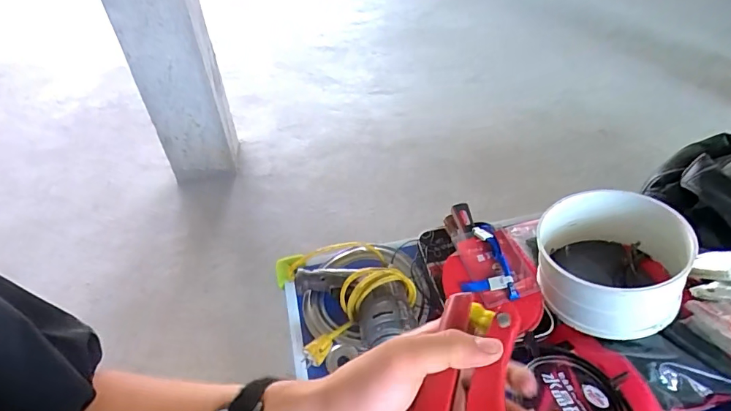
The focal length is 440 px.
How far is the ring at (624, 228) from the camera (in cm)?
67.4
